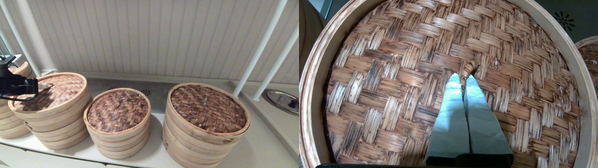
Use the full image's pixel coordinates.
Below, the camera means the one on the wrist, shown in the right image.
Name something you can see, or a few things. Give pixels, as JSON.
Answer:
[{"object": "small loop handle", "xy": [468, 69]}]

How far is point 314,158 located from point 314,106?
0.040 metres

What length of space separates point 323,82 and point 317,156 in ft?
0.201

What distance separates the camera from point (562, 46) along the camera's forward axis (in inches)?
6.63

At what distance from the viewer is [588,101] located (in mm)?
149

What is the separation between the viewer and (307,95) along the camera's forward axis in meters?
0.124

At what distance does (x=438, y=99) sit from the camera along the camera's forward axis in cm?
14.3

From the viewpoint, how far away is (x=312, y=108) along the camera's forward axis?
12.3 cm

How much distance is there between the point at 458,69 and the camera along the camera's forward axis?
151mm

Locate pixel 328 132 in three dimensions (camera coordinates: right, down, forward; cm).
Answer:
(-10.1, 3.8, 12.7)

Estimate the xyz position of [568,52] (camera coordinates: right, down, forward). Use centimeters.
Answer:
(12.9, -3.7, 16.4)

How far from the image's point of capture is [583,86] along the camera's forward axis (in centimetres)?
15.5

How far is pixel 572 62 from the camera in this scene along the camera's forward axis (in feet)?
0.532
